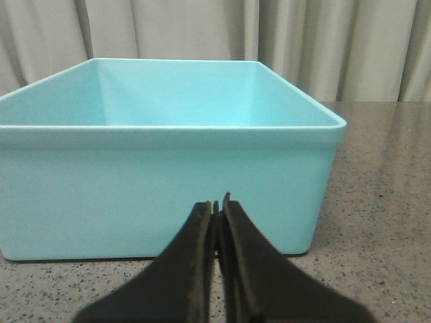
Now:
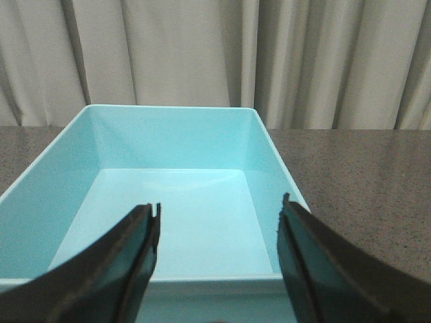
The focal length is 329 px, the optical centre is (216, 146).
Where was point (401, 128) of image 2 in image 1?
[405, 102]
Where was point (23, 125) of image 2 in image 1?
hidden
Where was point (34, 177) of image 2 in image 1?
[41, 92]
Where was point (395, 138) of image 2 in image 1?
[399, 107]
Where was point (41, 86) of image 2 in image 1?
[47, 57]
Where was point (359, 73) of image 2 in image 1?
[361, 46]
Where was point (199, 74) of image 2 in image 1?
[202, 45]
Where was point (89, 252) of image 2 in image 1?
on the gripper
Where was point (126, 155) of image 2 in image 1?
[132, 111]
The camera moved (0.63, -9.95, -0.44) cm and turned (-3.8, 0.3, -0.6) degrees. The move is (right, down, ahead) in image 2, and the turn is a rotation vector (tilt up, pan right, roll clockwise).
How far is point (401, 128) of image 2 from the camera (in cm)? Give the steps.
In image 1: (405, 102)
Lens distortion: small
Without the rotation = (405, 102) rotated by (3.8, -0.3, 0.6) degrees = (405, 82)
Parallax in y = 82 - 128 = -46 px
Pixels from centre = 82 - 146 = -64 px
Depth = (focal length * move down - pixels from centre * move ahead) / parallax = (329 * (-9.95) - (-64) * (-0.44)) / (-46) = (-3273.55 - 28.16) / (-46) = -3301.71 / (-46) = 71.8 cm
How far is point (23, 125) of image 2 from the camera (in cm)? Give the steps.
In image 1: hidden, so can't triangulate
Depth by eye ≈ 65.3 cm
